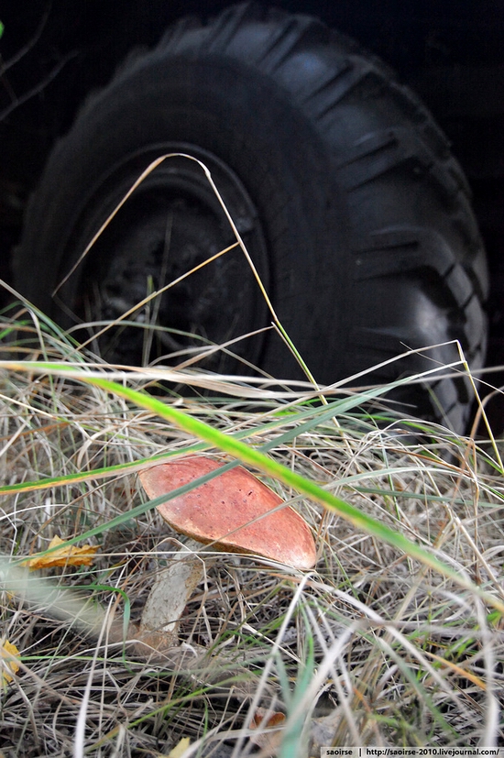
Prompt: Distance of the mushroom stem from the lens?
1) 15.2 cm 2) 24.9 cm 3) 40.9 cm
Response: 3

Prompt: If I drew a straight line from the yellow fallen leaf at (62, 555) to the mushroom at (218, 527), how long would it be?
1) 6.1 cm 2) 13.0 cm 3) 2.8 cm 4) 1.3 cm
Response: 2

Prompt: What's the z-distance of the yellow fallen leaf at (62, 555) from the camera?
1) 42.0 cm 2) 74.6 cm
Response: 1

Prompt: i need the depth for the spot at (156, 615)
1) 6.3 cm 2) 21.9 cm 3) 11.7 cm 4) 40.9 cm
Response: 4

